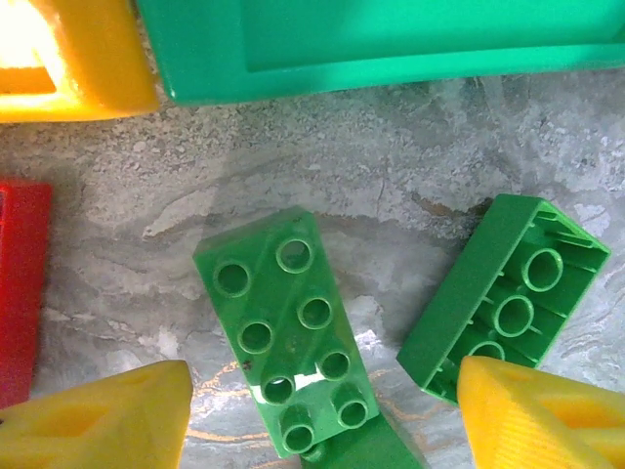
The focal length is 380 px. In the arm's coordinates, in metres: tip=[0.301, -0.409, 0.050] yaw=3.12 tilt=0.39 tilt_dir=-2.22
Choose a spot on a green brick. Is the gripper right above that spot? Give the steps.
Green brick: at (288, 343)
Going straight down, the gripper lands at: (314, 362)
Error right in the image ~ -0.006 m
Error up in the image ~ 0.006 m
Image right, in the arm's axes = (cos(yaw), sin(yaw)) = (cos(3.12), sin(3.12)) = (-1.000, 0.022)
Image up, in the arm's axes = (-sin(yaw), cos(yaw)) = (-0.022, -1.000)
Move = error right * image right + error up * image up = -0.006 * (-1.000, 0.022) + 0.006 * (-0.022, -1.000) = (0.006, -0.006) m
New position = tip + move = (0.301, -0.409) + (0.006, -0.006) = (0.307, -0.415) m
Length of the move = sqrt(0.006**2 + (-0.006)**2) = 0.008 m
Lined up (within 0.02 m)? 0.008 < 0.02, so yes
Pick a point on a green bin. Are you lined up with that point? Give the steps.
Green bin: at (391, 39)
Going straight down, the gripper lands at: (314, 362)
Error right in the image ~ 0.011 m
Error up in the image ~ 0.075 m
Image right, in the arm's axes = (cos(yaw), sin(yaw)) = (cos(3.12), sin(3.12)) = (-1.000, 0.022)
Image up, in the arm's axes = (-sin(yaw), cos(yaw)) = (-0.022, -1.000)
Move = error right * image right + error up * image up = 0.011 * (-1.000, 0.022) + 0.075 * (-0.022, -1.000) = (-0.013, -0.075) m
New position = tip + move = (0.301, -0.409) + (-0.013, -0.075) = (0.288, -0.484) m
Length of the move = sqrt((-0.013)**2 + (-0.075)**2) = 0.076 m
Lined up (within 0.02 m)? 0.076 >= 0.02, so no
